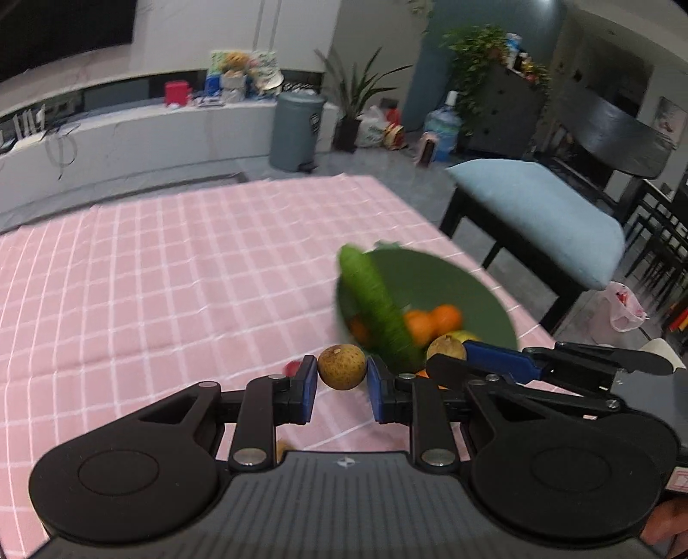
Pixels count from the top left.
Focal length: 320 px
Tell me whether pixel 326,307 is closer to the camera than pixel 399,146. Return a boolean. true
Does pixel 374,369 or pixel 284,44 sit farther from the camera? pixel 284,44
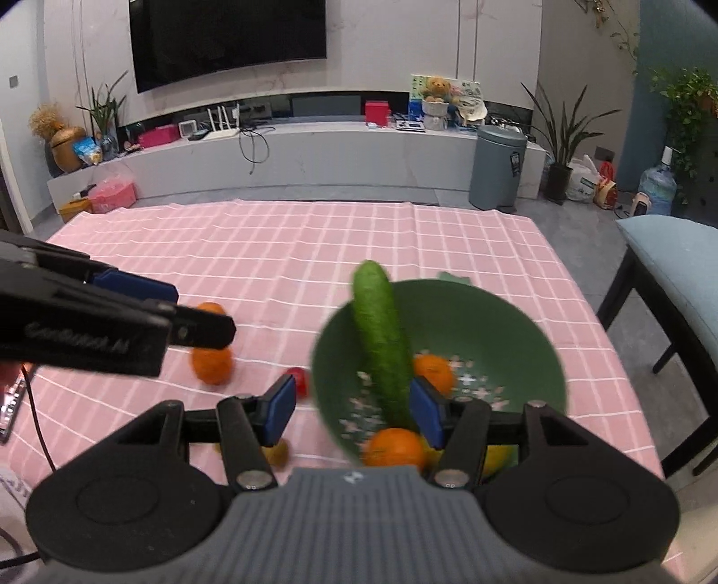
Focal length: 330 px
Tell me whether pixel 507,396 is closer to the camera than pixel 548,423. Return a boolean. false
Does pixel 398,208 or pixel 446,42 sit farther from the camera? pixel 446,42
